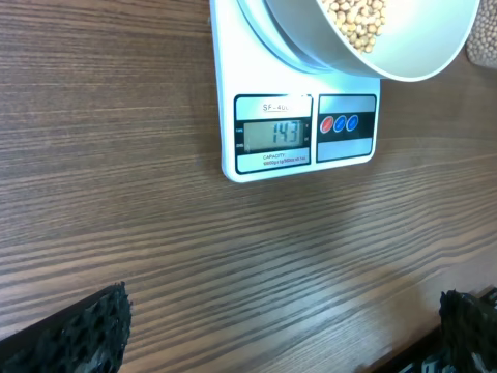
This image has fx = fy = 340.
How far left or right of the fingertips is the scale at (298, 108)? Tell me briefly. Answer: That's 0.004 m to the right.
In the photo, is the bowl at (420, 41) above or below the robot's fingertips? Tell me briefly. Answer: In the photo, the bowl at (420, 41) is above the robot's fingertips.
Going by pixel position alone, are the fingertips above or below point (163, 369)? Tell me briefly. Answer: The fingertips appear above point (163, 369) in the picture.
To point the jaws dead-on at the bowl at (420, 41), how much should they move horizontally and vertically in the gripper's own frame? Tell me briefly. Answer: You'd move 0.093 m to the right and 0.061 m up.
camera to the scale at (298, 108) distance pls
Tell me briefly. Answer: It's 0.254 m away.
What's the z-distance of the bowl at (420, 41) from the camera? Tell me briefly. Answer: The bowl at (420, 41) sits about 0.243 m away.
